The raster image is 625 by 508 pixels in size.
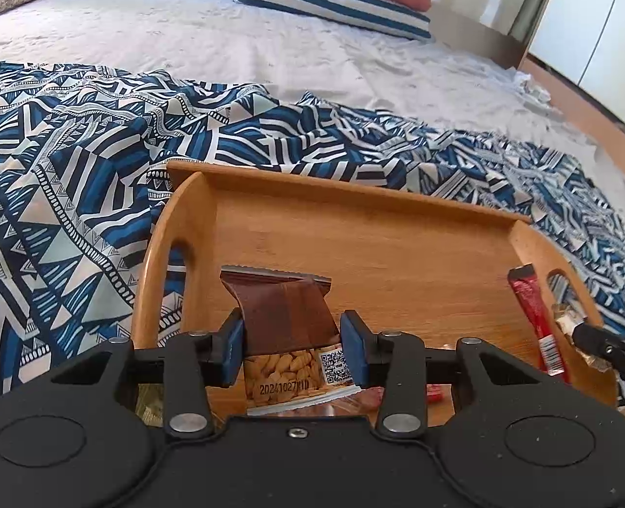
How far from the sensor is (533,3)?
1147mm

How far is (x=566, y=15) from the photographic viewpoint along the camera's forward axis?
3.117 ft

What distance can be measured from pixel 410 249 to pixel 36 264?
278mm

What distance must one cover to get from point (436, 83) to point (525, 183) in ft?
1.25

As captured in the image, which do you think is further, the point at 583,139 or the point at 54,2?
the point at 583,139

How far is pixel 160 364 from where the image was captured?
9.0 cm

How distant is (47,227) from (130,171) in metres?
0.09

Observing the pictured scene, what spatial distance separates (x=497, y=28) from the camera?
1.29 metres

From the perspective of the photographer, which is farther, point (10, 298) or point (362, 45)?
point (362, 45)

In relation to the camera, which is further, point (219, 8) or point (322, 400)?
point (219, 8)

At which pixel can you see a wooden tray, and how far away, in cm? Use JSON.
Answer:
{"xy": [348, 224], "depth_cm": 29.0}

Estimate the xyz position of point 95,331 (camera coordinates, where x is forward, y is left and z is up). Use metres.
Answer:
(0.169, 0.117, -0.044)

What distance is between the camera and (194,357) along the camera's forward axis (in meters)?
0.09

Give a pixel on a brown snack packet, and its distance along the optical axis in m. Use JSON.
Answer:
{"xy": [285, 312], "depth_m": 0.152}

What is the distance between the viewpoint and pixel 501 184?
41.6 cm

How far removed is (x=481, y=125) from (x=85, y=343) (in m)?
0.68

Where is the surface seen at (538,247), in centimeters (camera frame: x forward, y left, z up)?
(32.8, -23.7, 0.3)

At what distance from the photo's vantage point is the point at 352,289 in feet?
0.82

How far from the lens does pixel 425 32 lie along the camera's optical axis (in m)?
1.02

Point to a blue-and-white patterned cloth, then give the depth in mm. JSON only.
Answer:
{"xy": [31, 215], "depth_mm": 195}
